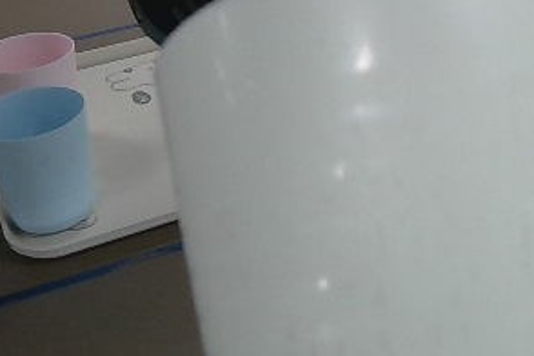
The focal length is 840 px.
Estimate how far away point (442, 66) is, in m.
0.124
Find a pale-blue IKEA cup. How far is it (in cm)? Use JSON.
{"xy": [39, 171], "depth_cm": 56.2}
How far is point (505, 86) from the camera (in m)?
0.127
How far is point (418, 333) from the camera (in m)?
0.122
